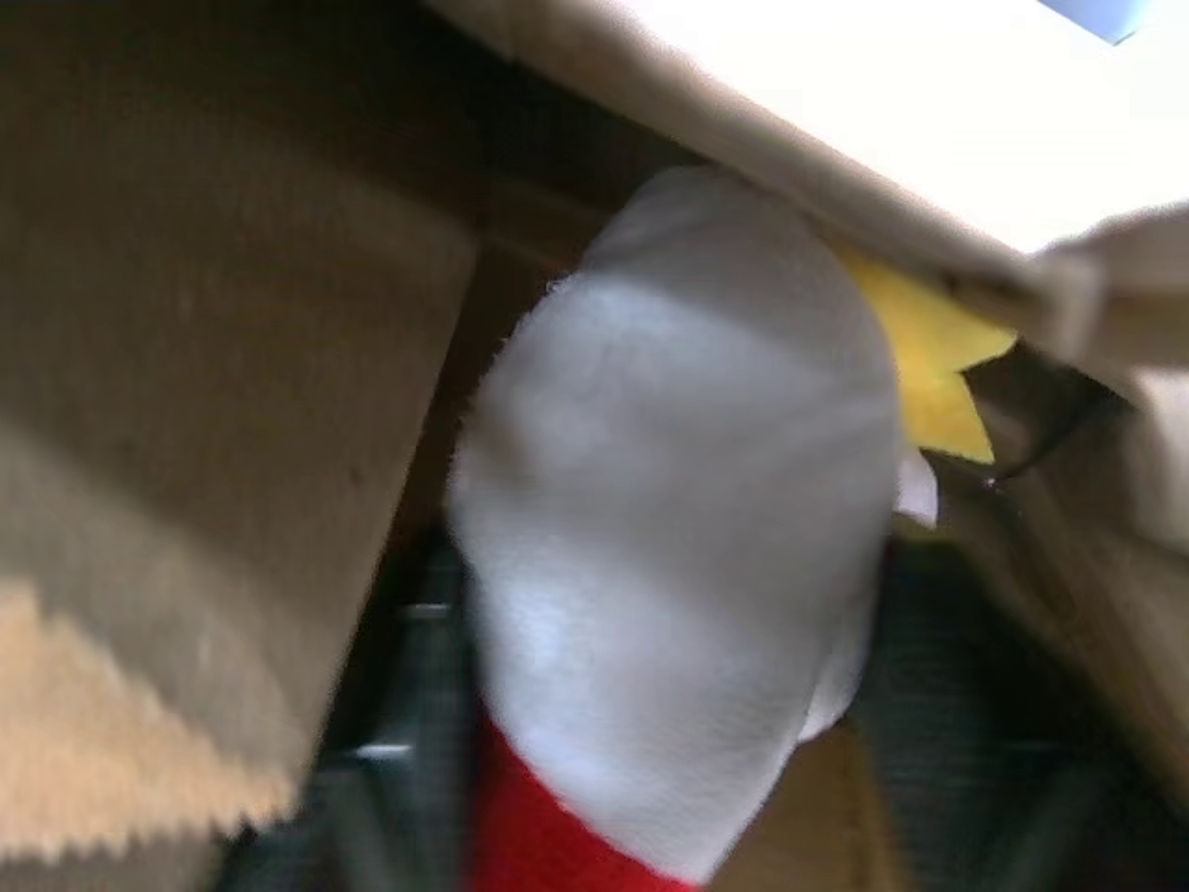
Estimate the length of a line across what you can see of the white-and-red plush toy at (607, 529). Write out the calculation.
True span ≈ 4.6 cm
Edge pixels: (452, 529), (887, 529)
Span in the image = 887 − 452 = 435 px
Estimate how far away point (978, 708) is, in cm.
6.5
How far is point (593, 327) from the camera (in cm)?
7.1
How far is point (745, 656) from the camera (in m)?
0.07
